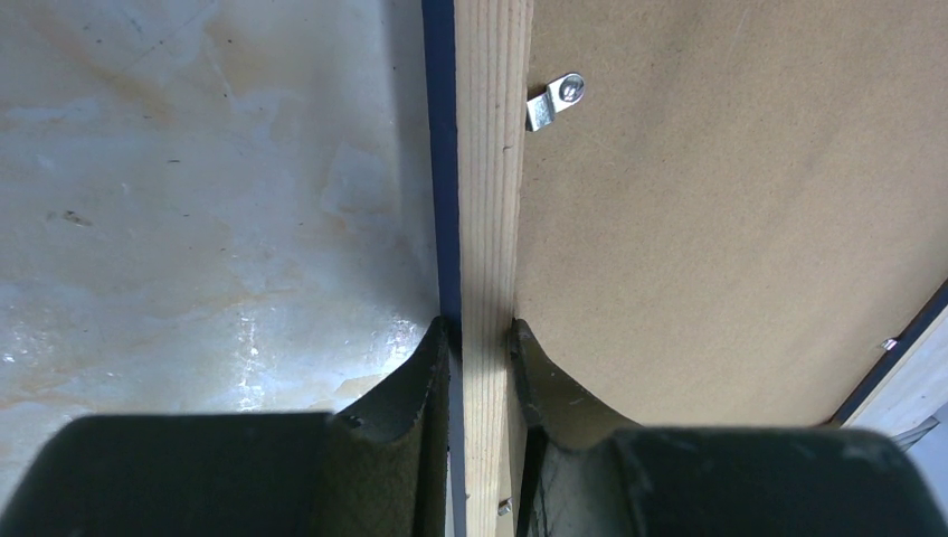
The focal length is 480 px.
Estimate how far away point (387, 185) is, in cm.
11.6
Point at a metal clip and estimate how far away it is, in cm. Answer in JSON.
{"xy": [563, 92], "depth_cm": 11.6}
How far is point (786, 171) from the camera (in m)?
0.172
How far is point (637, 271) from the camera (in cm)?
17.1
